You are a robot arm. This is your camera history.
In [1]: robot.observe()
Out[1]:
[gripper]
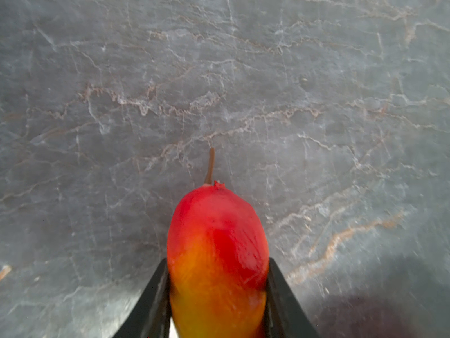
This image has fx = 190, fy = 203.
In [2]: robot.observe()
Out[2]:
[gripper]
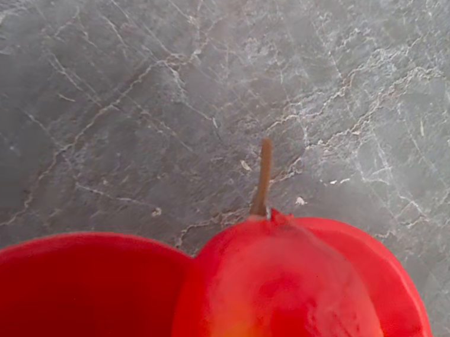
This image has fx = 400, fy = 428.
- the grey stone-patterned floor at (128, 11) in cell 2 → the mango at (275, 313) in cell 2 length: 13 centimetres
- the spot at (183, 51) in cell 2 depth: 17 centimetres
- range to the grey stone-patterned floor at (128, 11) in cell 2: 16 centimetres
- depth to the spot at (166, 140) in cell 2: 16 centimetres
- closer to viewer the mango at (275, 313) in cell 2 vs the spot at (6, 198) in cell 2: the mango at (275, 313) in cell 2
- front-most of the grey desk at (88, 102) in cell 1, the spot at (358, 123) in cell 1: the grey desk at (88, 102) in cell 1
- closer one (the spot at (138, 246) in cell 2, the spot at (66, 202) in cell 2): the spot at (138, 246) in cell 2
